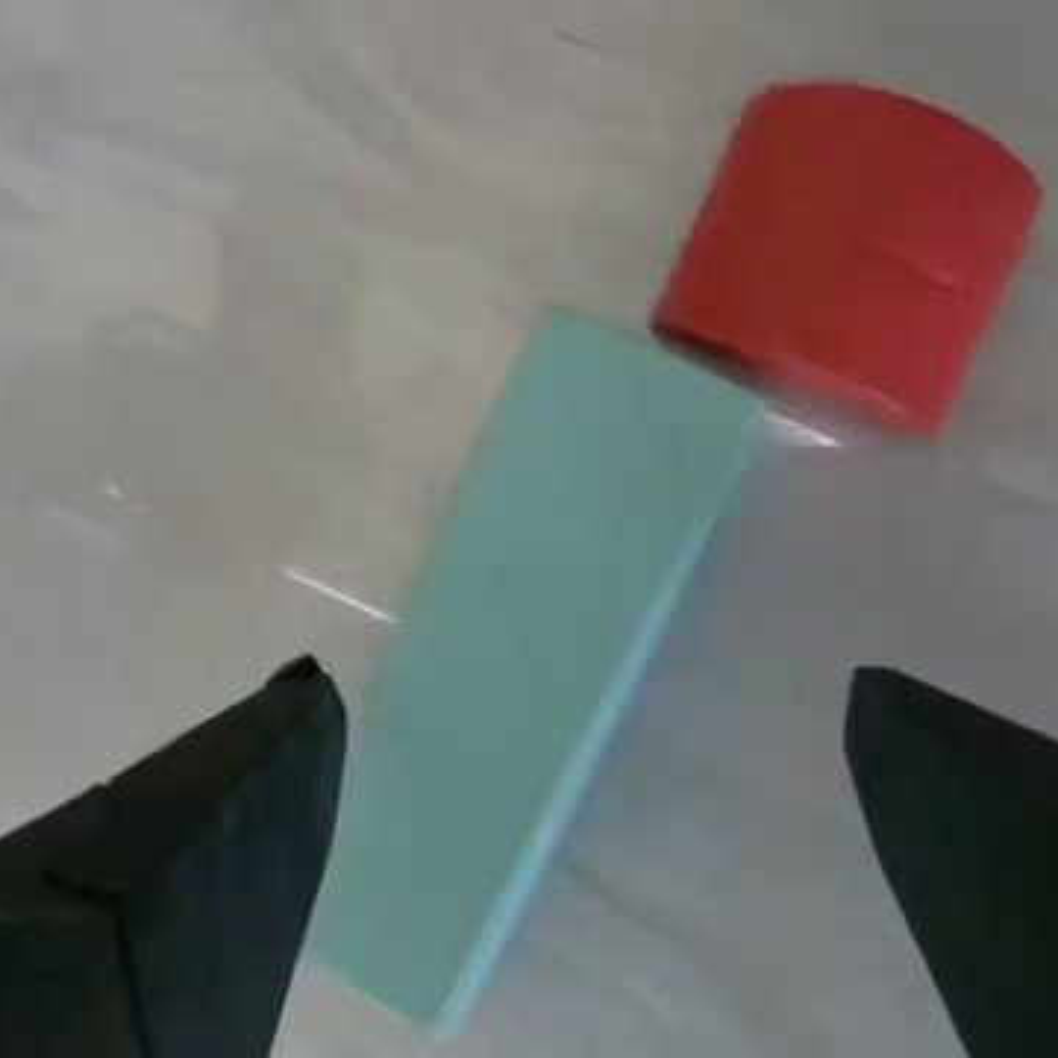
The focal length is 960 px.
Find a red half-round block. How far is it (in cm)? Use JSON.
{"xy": [853, 216], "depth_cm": 10.2}
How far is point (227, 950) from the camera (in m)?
0.074
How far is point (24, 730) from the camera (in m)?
0.154
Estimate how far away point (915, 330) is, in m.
0.103
